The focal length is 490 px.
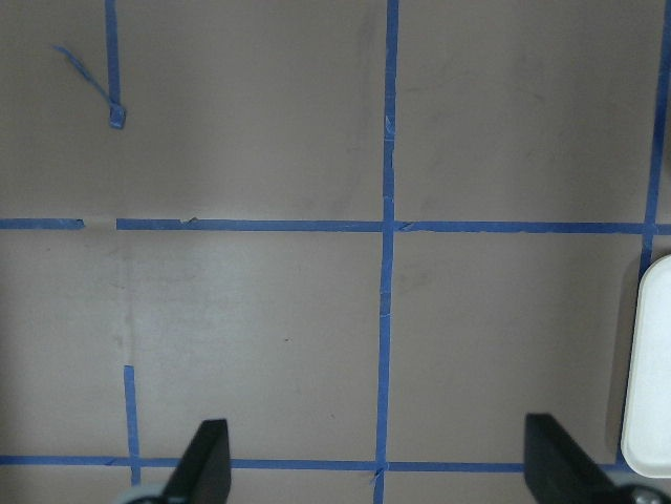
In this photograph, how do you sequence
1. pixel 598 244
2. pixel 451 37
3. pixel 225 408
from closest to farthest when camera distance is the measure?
pixel 451 37 < pixel 598 244 < pixel 225 408

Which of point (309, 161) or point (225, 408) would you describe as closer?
point (309, 161)

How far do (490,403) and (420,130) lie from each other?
27.0 centimetres

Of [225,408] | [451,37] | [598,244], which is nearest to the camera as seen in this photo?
[451,37]

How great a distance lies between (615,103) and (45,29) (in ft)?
1.65

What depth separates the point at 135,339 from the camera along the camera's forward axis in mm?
468

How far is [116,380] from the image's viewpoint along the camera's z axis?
47.6 centimetres

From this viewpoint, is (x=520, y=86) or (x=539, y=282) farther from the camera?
(x=539, y=282)

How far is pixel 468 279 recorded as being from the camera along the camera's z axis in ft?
1.49

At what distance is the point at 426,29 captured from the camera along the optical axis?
419 millimetres

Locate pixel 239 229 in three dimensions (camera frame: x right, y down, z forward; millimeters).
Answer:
(-90, -21, 450)

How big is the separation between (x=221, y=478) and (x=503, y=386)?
39.3 cm

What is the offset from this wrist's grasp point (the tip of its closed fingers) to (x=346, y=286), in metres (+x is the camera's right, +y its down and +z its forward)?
(-0.003, -0.026, 0.298)

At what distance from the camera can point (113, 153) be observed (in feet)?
1.44

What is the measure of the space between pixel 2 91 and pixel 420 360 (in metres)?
0.45

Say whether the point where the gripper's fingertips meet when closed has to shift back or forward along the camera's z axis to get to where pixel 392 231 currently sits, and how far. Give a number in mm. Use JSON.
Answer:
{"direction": "forward", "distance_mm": 289}

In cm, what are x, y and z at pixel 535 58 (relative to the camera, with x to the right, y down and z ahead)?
(17.1, -16.8, 42.2)

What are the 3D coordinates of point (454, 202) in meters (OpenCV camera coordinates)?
(0.106, -0.045, 0.444)

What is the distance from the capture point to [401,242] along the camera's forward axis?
450 millimetres

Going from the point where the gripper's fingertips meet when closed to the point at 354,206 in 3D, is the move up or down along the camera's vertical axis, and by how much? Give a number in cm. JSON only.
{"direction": "up", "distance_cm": 9.9}

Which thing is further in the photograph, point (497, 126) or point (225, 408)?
point (225, 408)

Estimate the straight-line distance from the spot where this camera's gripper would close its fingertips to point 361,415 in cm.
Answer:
33.5

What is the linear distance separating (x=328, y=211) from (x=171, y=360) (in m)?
0.21

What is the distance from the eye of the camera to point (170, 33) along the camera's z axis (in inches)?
16.60

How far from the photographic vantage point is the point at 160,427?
483 millimetres

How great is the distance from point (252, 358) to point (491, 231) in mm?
255

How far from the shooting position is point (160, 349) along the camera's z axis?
470 mm
